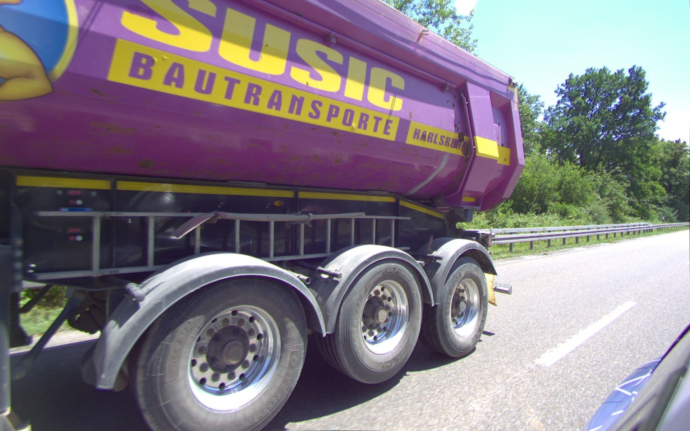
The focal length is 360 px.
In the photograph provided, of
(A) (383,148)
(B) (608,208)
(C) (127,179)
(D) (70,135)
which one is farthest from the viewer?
(B) (608,208)

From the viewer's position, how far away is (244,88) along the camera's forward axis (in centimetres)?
217

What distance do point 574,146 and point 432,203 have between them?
56.6m

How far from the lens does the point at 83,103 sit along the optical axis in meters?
1.71

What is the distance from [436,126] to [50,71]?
289cm

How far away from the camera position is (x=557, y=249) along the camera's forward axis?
15.0 metres

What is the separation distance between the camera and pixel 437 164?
3693mm

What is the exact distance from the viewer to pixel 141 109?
6.12 ft

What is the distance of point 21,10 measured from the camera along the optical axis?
148 cm

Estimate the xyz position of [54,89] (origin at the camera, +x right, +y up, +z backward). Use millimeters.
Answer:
(-1296, 529, -1616)

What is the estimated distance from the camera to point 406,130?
3.18m

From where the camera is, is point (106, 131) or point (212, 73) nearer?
point (106, 131)

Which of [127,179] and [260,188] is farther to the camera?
[260,188]

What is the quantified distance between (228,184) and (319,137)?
74cm

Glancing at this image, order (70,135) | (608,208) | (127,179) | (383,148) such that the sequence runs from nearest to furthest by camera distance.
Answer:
1. (70,135)
2. (127,179)
3. (383,148)
4. (608,208)

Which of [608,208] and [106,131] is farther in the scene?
[608,208]

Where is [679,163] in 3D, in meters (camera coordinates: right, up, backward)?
(64.54, 8.79, -67.83)

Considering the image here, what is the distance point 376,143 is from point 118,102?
1.88 metres

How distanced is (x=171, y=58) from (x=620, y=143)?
2467 inches

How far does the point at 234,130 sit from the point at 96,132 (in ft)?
2.39

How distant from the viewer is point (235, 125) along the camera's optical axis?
225 centimetres

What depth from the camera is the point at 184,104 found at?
1987 millimetres

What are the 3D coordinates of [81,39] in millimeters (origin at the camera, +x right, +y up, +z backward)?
(-1177, 753, -1622)
